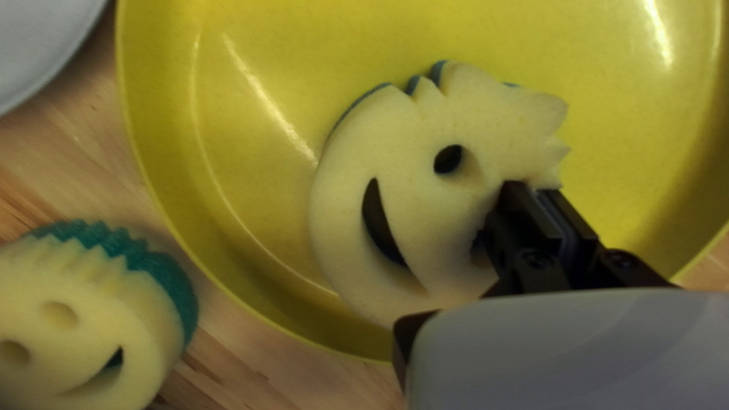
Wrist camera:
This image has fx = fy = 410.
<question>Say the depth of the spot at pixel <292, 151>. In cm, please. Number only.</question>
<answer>18.0</answer>
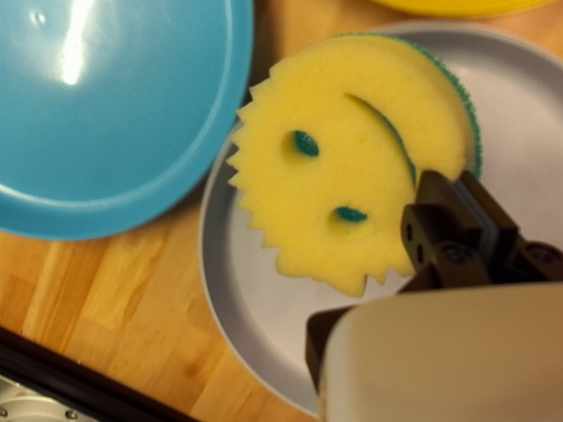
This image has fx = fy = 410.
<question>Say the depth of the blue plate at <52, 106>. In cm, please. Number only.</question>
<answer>24.9</answer>
